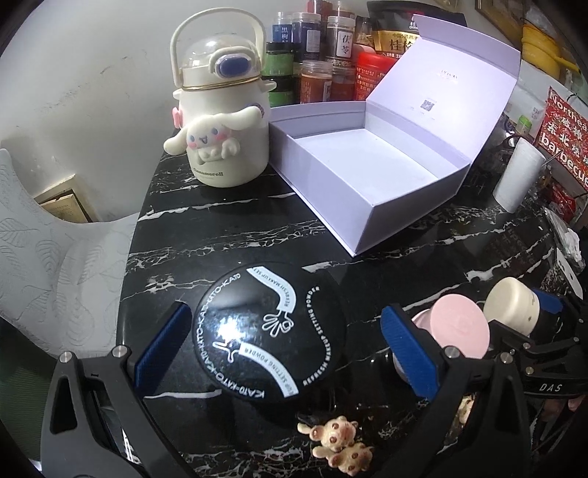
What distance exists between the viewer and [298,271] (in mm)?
107

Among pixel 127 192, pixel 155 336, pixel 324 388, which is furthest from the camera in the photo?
pixel 127 192

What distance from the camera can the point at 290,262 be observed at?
7.46 inches

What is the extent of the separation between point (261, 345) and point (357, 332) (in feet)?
0.313

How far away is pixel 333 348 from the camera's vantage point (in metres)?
0.082

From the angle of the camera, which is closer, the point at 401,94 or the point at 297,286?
the point at 297,286

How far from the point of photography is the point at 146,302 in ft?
0.519

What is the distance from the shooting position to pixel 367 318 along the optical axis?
0.157 meters

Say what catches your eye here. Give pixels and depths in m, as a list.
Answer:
- open lavender box [375,173]: 0.277 m
- black round powder case [270,331]: 0.087 m
- black marble table [228,235]: 0.207 m
- white Cinnamoroll bottle [221,121]: 0.168 m

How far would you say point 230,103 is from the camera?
0.170m

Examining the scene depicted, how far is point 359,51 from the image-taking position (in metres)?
0.354

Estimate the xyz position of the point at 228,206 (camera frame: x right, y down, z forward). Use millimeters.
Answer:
(-63, -31, 233)

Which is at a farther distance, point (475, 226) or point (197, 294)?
point (475, 226)

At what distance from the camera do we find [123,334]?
0.450 ft

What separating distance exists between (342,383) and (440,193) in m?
0.221

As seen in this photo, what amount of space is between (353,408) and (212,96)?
0.872ft

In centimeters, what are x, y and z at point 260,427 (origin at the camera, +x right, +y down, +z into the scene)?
(-1.7, 12.2, 10.5)

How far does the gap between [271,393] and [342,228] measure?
151mm
